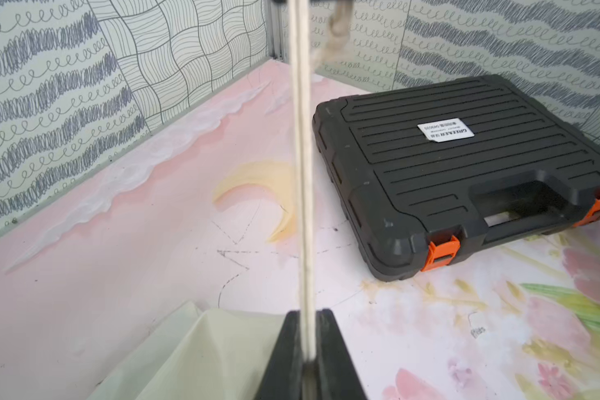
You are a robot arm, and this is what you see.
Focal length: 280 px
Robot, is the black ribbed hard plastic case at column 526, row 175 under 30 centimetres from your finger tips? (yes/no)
no
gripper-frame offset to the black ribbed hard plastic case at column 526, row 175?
right by 10.8 inches, down by 3.0 inches and forward by 9.7 inches
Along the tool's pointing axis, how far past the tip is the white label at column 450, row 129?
12.9 inches
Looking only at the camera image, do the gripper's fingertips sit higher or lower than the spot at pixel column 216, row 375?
higher
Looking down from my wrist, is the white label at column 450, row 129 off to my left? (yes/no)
no
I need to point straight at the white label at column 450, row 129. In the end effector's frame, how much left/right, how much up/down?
right by 8.2 inches and down by 1.8 inches
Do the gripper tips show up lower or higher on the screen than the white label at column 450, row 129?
lower
